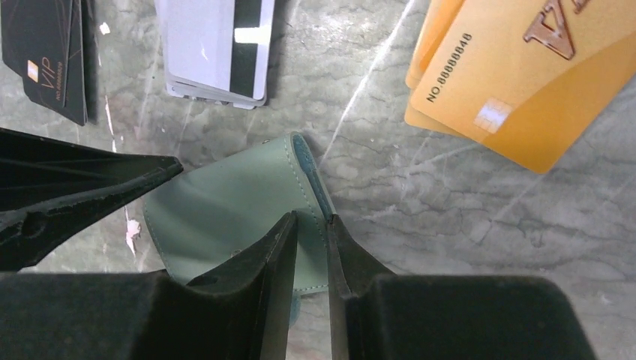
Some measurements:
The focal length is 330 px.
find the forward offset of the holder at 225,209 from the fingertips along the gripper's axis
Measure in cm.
approx. 1.0 cm

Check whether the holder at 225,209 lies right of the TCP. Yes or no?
no

